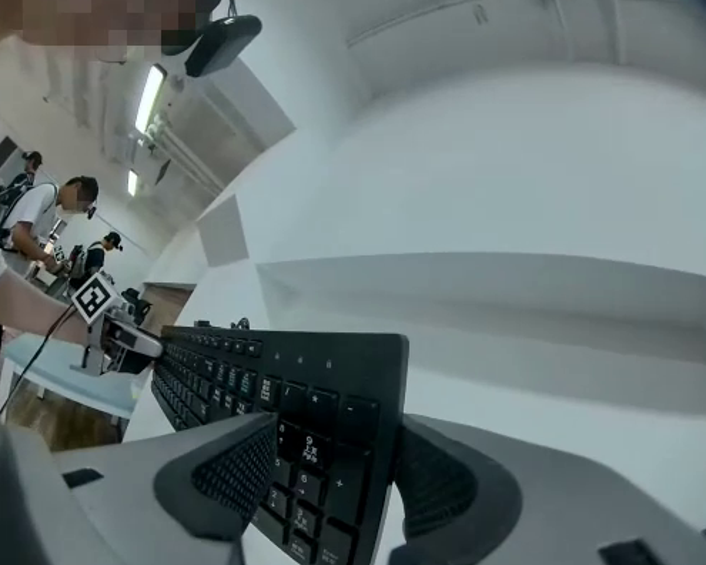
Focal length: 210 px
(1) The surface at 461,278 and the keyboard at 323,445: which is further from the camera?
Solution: the surface at 461,278
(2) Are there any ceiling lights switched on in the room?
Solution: Yes, there are bright ceiling lights on.
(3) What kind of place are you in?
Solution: An indoor room with white walls
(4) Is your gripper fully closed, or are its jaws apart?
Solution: Jaws apart, partly open
